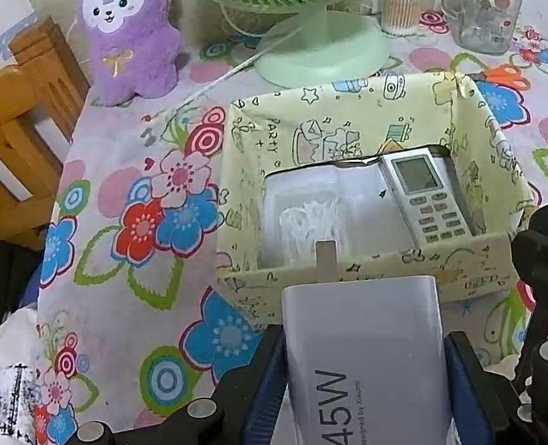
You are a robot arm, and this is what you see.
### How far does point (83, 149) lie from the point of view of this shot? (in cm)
About 46 cm

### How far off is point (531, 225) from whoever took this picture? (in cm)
About 12 cm

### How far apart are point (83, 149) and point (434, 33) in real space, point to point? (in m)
About 0.51 m

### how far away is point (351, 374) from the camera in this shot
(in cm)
About 10 cm

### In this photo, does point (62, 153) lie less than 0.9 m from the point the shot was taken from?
Yes

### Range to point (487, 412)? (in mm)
About 64 mm

